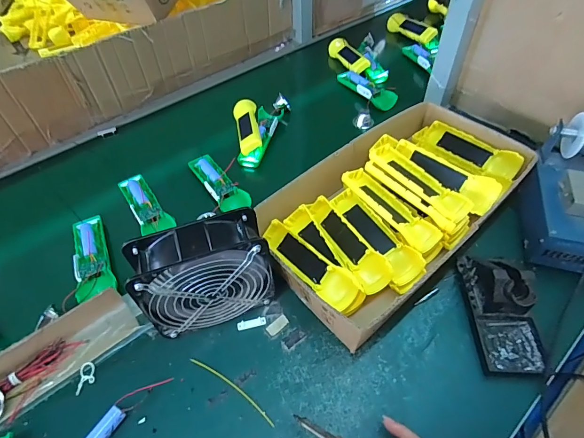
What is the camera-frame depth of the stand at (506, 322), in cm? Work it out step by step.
Edges: (493, 258), (507, 374)
True span across the view: about 14.3 cm
Span in pixels = sqrt((507 - 493)^2 + (374 - 258)^2) = 117 px
Focal length: about 360 px
Depth = focal length * true span / span in pixels = 360 * 14.3 / 117 = 44.0 cm
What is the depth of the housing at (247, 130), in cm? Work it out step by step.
Edges: (242, 99), (250, 152)
True span across the view: about 10.7 cm
Span in pixels = sqrt((250 - 242)^2 + (152 - 99)^2) = 54 px
Depth = focal length * true span / span in pixels = 360 * 10.7 / 54 = 71.3 cm
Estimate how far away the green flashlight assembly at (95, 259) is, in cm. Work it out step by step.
Edges: (78, 221), (96, 295)
True span across the view: about 11.3 cm
Span in pixels = sqrt((96 - 78)^2 + (295 - 221)^2) = 76 px
Depth = focal length * true span / span in pixels = 360 * 11.3 / 76 = 53.5 cm
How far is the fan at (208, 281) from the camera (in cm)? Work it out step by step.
Edges: (127, 292), (269, 250)
True span across the view: about 17.8 cm
Span in pixels = sqrt((269 - 127)^2 + (292 - 250)^2) = 148 px
Depth = focal length * true span / span in pixels = 360 * 17.8 / 148 = 43.3 cm
